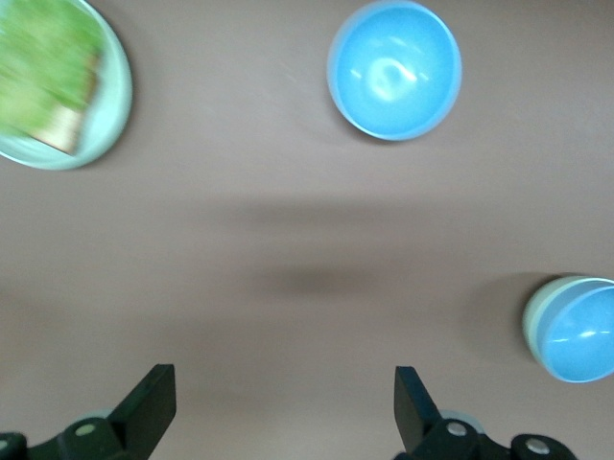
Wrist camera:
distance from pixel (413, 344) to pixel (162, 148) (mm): 416
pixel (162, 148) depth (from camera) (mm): 450
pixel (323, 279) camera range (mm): 489
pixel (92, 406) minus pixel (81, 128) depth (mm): 95
